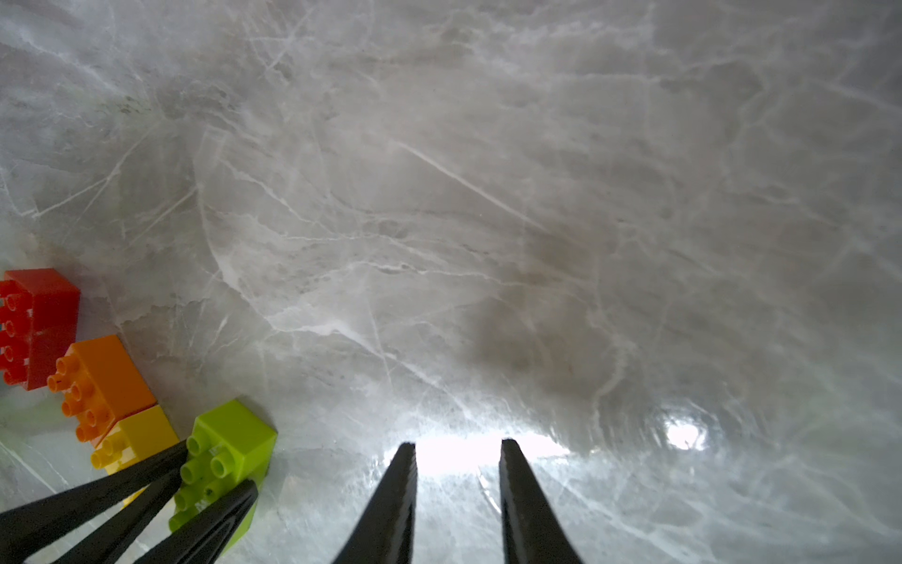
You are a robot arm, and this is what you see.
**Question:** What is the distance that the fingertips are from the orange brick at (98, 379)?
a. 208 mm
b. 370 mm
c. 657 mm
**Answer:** a

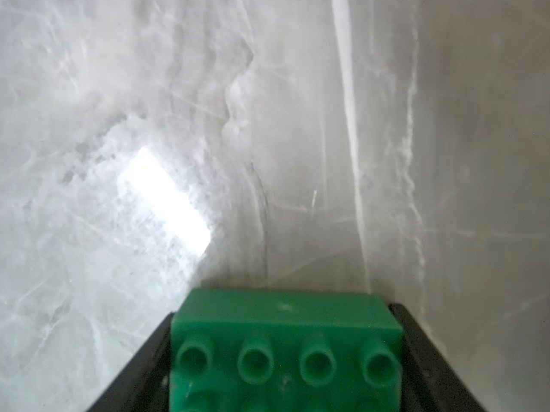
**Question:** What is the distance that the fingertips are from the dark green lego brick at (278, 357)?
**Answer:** 18 mm

